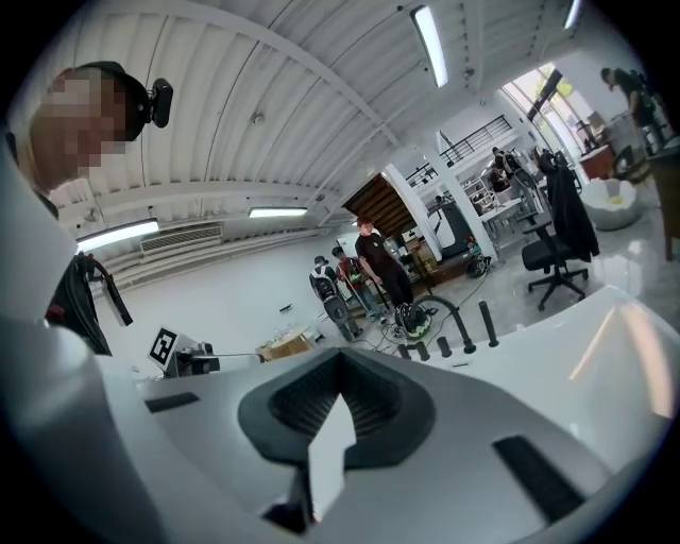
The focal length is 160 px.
Of the spot at pixel (279,260) and the spot at pixel (468,220), the one nearer the lens is the spot at pixel (468,220).
In the real scene, the spot at pixel (454,259) and the spot at pixel (279,260) are separated by 372 cm, point to point.
The depth at the spot at pixel (220,313) is 245 cm.
Measured point to point, the spot at pixel (441,227) and the spot at pixel (468,220) are 66 cm apart.
The depth of the spot at pixel (469,313) is 148 cm.
The distance from the spot at pixel (469,313) to the spot at pixel (436,272) is 143 cm.
Measured from the camera, the spot at pixel (436,272) is 278 cm away.
